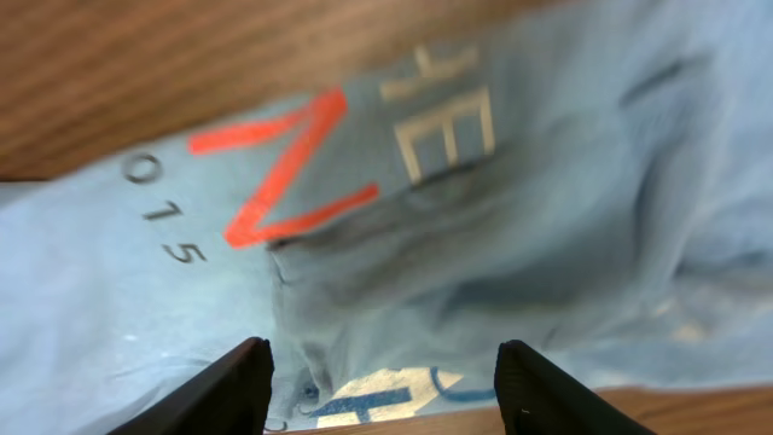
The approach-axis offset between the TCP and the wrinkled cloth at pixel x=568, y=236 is 5.6 centimetres.
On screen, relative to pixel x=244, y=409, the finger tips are higher.
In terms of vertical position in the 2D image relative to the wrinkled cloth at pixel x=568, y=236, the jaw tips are further down.
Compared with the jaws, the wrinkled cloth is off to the right.
